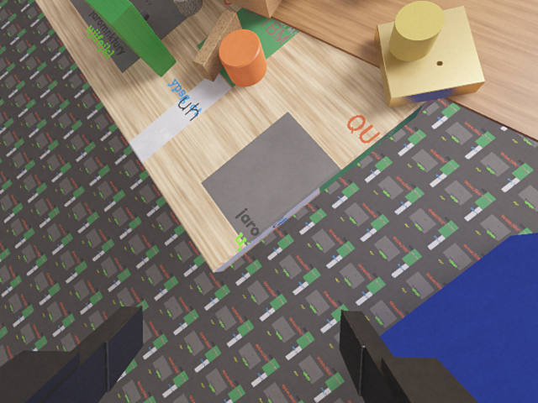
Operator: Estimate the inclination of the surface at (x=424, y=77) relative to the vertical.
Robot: 90°
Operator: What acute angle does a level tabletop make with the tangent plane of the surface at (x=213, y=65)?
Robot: 90°
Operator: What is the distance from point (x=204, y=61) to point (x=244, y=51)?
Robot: 1.5 inches
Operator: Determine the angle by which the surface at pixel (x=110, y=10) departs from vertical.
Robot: 90°
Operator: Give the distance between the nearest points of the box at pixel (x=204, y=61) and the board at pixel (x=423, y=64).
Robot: 4.8 inches
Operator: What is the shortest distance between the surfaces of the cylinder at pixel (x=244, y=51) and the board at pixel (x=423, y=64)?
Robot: 3.7 inches
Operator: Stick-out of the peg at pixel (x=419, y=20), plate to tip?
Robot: 0.8 inches
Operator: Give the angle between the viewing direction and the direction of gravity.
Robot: 16°
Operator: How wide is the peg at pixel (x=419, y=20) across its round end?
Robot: 1.3 inches
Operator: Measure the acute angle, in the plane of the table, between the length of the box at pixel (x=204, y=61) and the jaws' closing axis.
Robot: 62°
